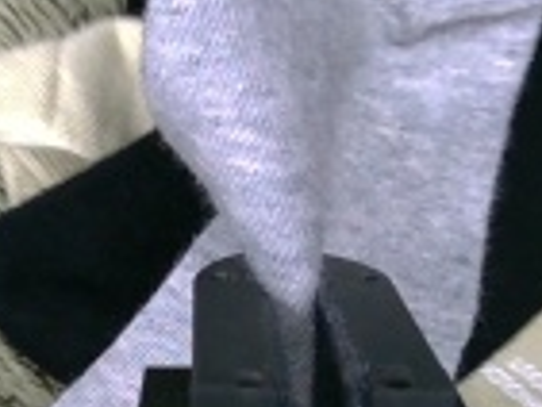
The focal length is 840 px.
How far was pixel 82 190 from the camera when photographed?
132 mm

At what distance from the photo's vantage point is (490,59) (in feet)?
0.486

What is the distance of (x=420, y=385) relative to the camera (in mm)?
79

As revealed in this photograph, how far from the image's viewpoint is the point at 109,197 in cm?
13.3

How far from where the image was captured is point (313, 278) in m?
0.109

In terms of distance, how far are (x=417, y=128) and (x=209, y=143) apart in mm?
64

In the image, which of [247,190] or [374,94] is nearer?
[247,190]

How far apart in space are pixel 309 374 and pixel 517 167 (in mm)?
68

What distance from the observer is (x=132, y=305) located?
137 mm

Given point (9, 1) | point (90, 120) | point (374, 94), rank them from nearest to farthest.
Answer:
point (90, 120), point (374, 94), point (9, 1)

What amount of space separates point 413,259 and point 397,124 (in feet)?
0.079

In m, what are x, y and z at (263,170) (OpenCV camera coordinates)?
(-0.001, -0.004, 0.098)

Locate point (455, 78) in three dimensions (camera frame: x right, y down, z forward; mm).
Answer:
(32, -21, 150)

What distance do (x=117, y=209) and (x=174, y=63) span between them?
4.5 centimetres

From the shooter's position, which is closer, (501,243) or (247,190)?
(247,190)

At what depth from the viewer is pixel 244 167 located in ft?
0.320

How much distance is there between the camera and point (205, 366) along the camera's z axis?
82 millimetres
